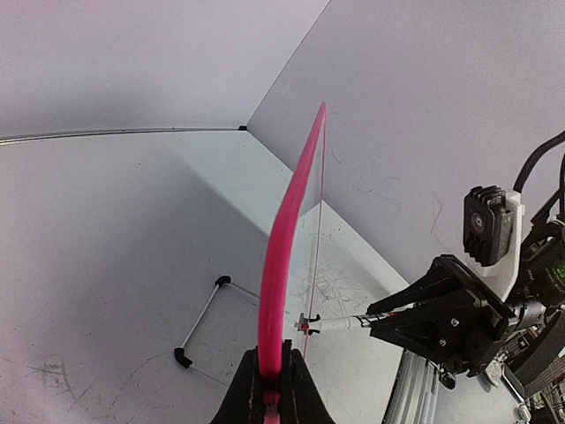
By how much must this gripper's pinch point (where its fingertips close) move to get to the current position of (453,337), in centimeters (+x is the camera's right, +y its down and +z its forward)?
(13.6, 4.8, 9.3)

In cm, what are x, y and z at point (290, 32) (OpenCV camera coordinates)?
(4.3, -49.5, 75.8)

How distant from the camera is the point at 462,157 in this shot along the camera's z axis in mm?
670

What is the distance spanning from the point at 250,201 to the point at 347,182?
336 mm

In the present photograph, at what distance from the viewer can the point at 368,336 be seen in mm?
504

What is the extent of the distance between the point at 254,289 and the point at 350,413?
0.240 metres

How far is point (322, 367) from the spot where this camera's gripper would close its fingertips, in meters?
0.363

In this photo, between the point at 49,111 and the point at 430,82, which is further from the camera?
the point at 430,82

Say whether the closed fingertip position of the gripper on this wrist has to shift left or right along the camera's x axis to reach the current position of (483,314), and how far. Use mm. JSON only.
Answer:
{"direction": "right", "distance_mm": 158}

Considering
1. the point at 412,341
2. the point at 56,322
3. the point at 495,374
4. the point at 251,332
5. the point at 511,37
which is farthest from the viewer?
the point at 495,374

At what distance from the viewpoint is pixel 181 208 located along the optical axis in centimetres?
50.0

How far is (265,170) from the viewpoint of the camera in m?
0.792

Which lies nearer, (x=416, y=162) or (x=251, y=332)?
(x=251, y=332)

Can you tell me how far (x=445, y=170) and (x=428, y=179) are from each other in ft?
0.175

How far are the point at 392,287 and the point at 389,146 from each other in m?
0.373

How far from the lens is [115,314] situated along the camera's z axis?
0.969 ft

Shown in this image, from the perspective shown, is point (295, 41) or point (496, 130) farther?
point (295, 41)

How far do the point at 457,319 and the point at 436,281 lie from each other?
0.122 feet

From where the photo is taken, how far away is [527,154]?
57.4 cm

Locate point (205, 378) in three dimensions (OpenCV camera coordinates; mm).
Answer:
(-80, 196, 299)

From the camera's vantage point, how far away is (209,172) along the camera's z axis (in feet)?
2.084

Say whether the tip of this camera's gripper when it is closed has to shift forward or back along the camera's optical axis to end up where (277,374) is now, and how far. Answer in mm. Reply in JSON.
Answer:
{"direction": "back", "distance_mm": 19}

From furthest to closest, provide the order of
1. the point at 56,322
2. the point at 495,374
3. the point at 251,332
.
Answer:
the point at 495,374 → the point at 251,332 → the point at 56,322

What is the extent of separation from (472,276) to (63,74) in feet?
2.044

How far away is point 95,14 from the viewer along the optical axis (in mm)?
358

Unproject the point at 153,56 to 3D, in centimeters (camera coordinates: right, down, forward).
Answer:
(-24.3, -29.8, 51.6)

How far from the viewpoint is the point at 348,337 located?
476 mm
